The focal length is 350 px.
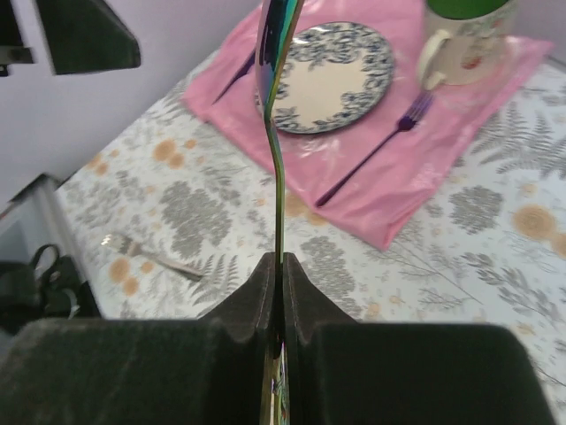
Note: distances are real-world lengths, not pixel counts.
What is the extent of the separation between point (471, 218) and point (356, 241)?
0.137 meters

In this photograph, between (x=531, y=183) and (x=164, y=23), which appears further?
(x=164, y=23)

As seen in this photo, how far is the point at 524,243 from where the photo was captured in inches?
14.97

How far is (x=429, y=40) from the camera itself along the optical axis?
0.407m

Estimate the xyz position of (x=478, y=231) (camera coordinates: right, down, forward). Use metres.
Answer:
(0.227, 0.018, 0.401)

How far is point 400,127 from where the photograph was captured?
47.8 centimetres

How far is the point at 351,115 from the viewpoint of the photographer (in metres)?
0.499

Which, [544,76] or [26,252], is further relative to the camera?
[26,252]

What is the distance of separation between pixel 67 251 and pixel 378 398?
0.701 metres

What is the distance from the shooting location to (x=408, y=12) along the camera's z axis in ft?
1.744

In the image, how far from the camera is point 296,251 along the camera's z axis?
46.6 cm

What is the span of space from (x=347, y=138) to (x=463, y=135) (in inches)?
5.90

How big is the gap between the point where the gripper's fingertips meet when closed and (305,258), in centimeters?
31.3

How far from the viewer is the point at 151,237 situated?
558 mm

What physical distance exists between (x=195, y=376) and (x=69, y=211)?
2.407 ft

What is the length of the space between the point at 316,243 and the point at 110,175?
16.65 inches

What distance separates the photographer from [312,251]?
459 millimetres

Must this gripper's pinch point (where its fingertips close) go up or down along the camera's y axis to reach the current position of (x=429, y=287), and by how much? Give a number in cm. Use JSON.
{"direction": "down", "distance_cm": 6.2}

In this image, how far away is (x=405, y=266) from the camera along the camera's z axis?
0.413 metres

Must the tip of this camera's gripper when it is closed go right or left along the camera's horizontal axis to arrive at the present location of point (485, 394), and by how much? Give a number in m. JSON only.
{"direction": "right", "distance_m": 0.019}

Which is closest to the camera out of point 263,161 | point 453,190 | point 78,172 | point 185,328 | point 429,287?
point 185,328

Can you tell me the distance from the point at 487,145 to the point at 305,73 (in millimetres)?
295

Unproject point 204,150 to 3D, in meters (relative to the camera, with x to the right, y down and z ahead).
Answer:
(-0.133, -0.112, 0.589)

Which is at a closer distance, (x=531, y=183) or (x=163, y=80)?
(x=531, y=183)

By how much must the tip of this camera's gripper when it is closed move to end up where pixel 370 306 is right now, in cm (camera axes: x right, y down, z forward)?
(10.4, 8.8, 26.1)

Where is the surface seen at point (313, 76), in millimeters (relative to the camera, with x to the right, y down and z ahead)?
(48, -224, 556)

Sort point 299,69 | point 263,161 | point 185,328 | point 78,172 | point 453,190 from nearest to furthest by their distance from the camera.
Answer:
point 185,328 → point 453,190 → point 263,161 → point 299,69 → point 78,172
